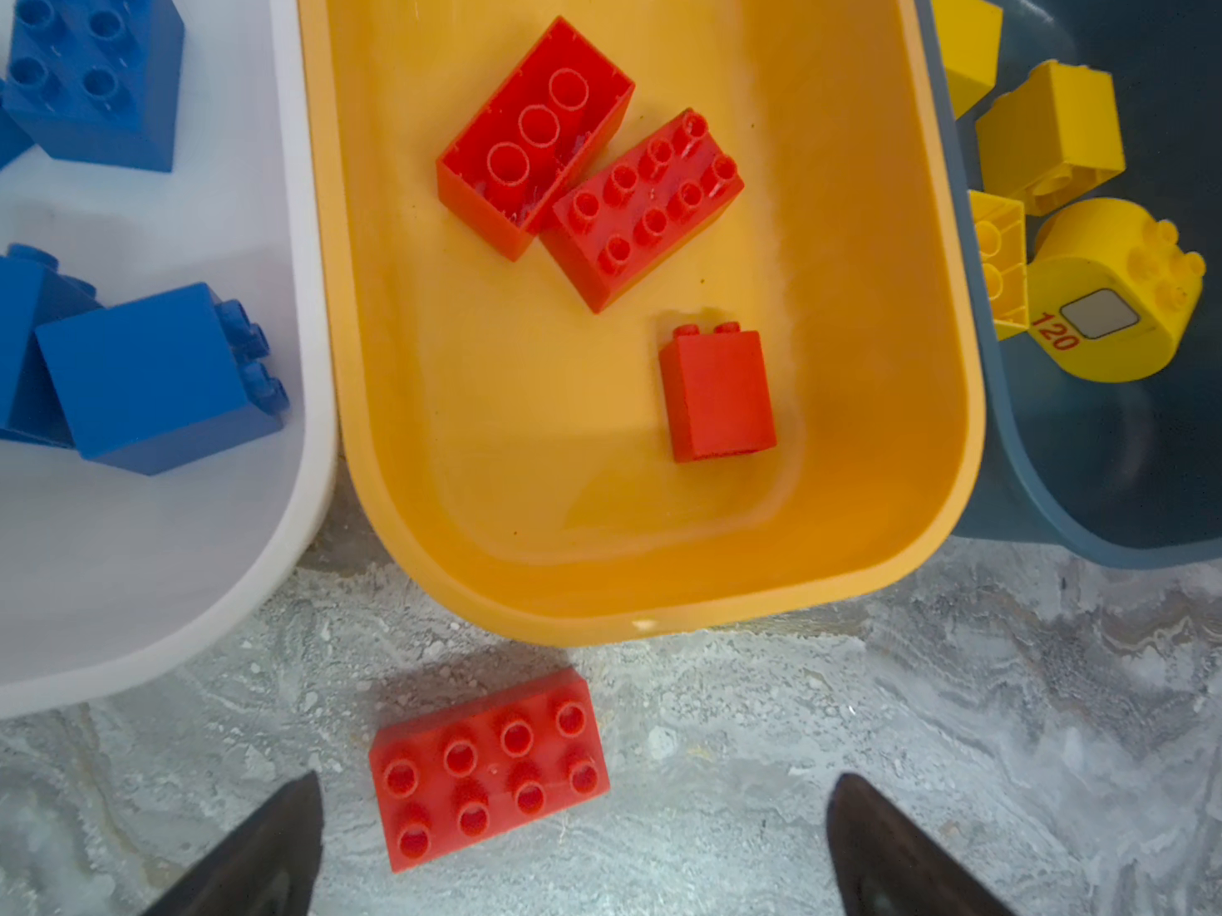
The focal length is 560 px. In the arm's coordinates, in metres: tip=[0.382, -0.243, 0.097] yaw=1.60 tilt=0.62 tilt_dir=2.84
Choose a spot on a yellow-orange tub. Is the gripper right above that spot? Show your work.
Yellow-orange tub: pixel (647, 618)
Going straight down, the gripper lands at: (514, 702)
Error right in the picture ≈ 0.023 m
Error up in the picture ≈ 0.026 m
Picture right, in the arm's axes = (cos(yaw), sin(yaw)) = (cos(1.60), sin(1.60)) = (-0.029, 1.000)
Picture up, in the arm's axes = (-sin(yaw), cos(yaw)) = (-1.000, -0.029)
Move = error right × picture right + error up × picture up = 0.023 × (-0.029, 1.000) + 0.026 × (-1.000, -0.029) = (-0.027, 0.022) m
Goal = tip + move = (0.382, -0.243) + (-0.027, 0.022) = (0.355, -0.221) m
Length of the move = √((-0.027)² + 0.022²) = 0.035 m
Lined up (within 0.02 m)? 0.035 ≥ 0.02, so no
